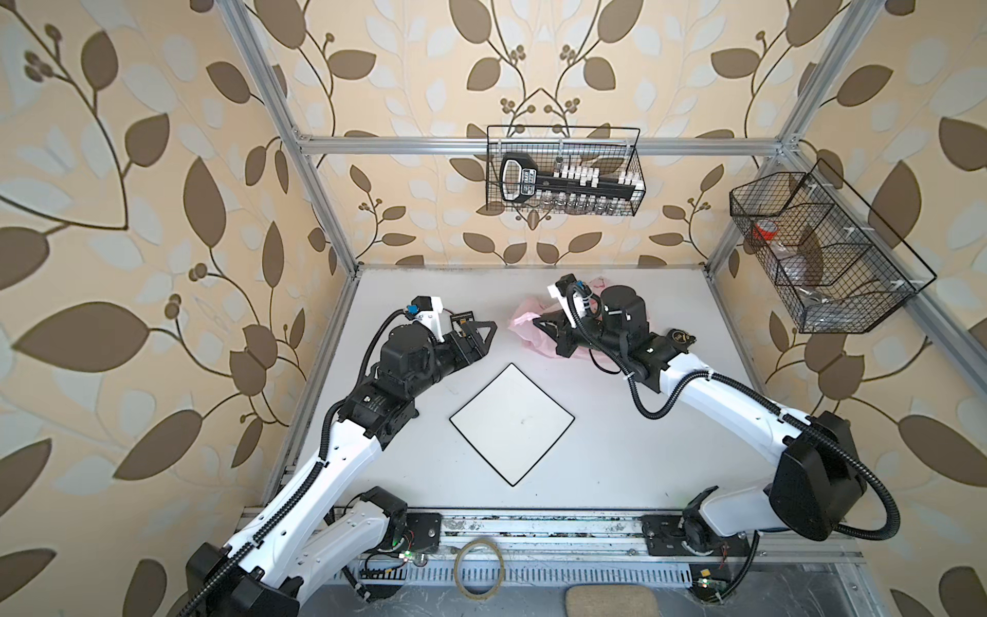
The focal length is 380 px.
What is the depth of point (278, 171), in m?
0.90
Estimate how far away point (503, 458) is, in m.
0.84
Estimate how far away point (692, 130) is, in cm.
91.9
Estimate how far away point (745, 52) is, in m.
0.80
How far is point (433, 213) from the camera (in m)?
1.11
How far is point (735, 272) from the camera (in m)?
1.17
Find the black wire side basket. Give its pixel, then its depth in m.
(837, 267), 0.743 m
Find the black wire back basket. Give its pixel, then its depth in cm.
(536, 171), 84.0 cm
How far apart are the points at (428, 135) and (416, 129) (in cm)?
3.2
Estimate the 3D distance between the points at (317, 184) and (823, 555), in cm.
142.9
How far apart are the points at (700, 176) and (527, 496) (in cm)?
91.5
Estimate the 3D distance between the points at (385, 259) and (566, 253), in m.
0.60
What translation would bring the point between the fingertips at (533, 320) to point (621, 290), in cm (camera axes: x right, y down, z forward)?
13.7, -5.4, -14.5
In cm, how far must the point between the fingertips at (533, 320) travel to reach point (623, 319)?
21.5
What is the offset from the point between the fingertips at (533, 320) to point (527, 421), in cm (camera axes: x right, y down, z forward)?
-0.6, 24.5, 12.5
